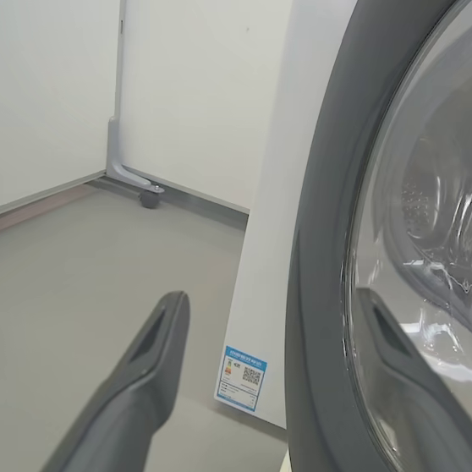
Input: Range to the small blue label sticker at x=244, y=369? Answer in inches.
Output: 22.6
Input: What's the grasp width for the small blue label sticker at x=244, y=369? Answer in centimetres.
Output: 5.9
